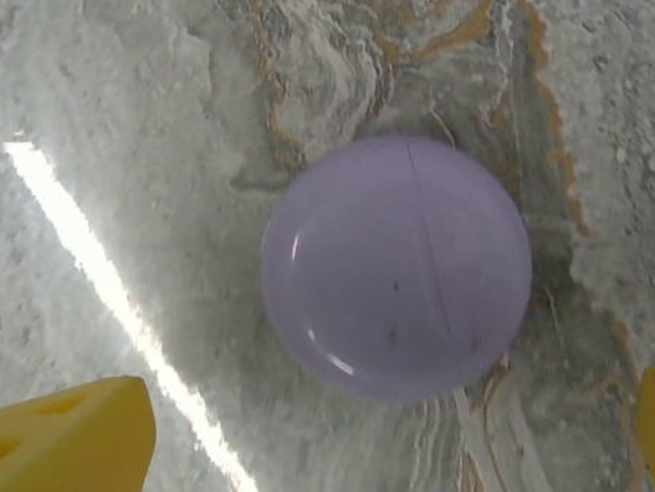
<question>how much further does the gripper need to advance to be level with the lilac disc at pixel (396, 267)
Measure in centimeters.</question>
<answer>1.3 cm.</answer>
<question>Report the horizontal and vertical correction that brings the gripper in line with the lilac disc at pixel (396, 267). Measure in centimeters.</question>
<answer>Right by 0.0 cm, then up by 1.7 cm.</answer>
